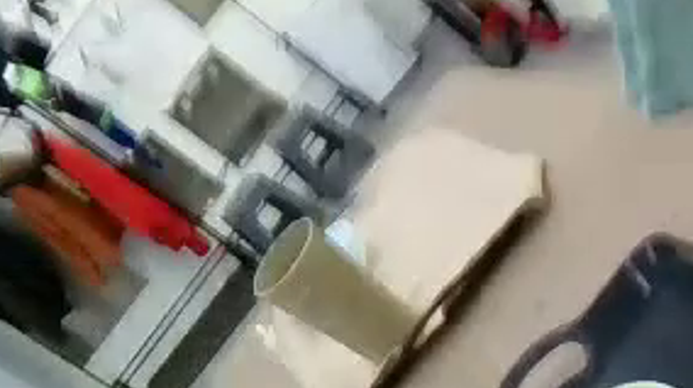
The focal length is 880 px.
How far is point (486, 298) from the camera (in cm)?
80.1
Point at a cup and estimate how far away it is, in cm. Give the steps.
Location: (308, 276)
Opposite edges: (271, 247), (391, 351)
Size in pixels = √((391 − 271)² + (351 − 247)²) = 159 px
Physical size ≈ 15.6 cm
Distance = focal length × physical size / size in pixels = 880 × 15.6 / 159 = 86.3 cm
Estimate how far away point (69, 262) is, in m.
4.466
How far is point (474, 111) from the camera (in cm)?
108.9
